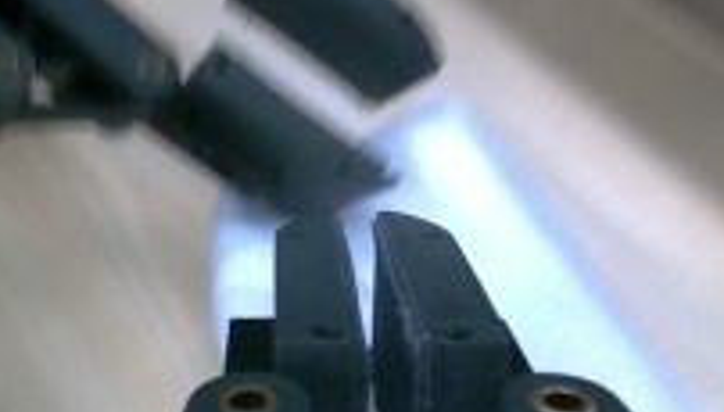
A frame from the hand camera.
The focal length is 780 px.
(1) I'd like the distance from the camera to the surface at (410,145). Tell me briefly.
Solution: About 0.162 m.
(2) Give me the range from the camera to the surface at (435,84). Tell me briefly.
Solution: That's 0.208 m.
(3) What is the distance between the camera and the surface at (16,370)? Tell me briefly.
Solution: Estimated at 0.186 m.
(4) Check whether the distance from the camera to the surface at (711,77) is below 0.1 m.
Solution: No
